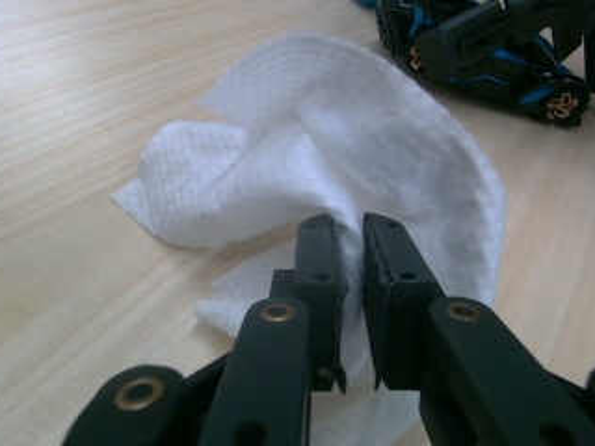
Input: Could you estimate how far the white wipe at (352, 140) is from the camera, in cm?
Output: About 10.2 centimetres
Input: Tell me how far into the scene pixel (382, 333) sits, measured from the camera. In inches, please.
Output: About 3.0 inches
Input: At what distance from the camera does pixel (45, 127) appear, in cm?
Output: About 15.6 centimetres
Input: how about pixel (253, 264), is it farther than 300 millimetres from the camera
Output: No
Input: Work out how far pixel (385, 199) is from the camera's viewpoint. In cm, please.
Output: About 10.3 centimetres
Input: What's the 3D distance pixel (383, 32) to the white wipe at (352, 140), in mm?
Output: About 166 millimetres
